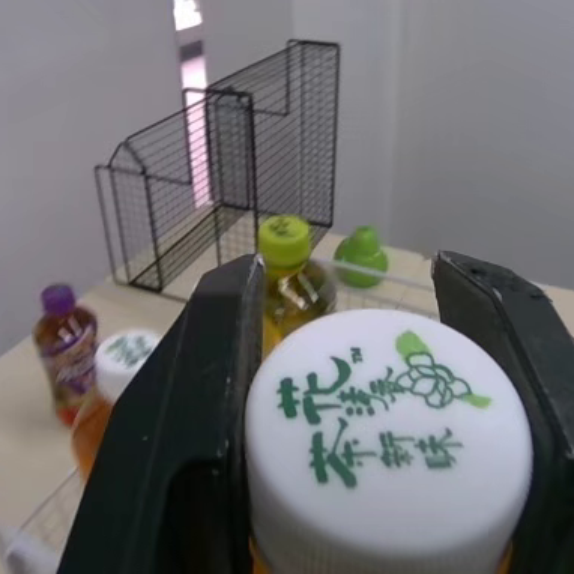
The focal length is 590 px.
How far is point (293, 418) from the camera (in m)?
0.063
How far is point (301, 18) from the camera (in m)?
1.024
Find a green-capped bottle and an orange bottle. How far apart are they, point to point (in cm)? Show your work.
Green-capped bottle: pixel (301, 292), depth ≈ 35.6 cm
Orange bottle: pixel (123, 352), depth ≈ 26.4 cm
Gap in the image plane ≈ 8.1 cm
Depth gap = 35.6 - 26.4 = 9.2 cm
Distance = √(gap in the image plane² + depth gap²) = √(8.1² + 9.2²) = 12.3 cm
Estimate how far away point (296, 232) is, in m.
0.346
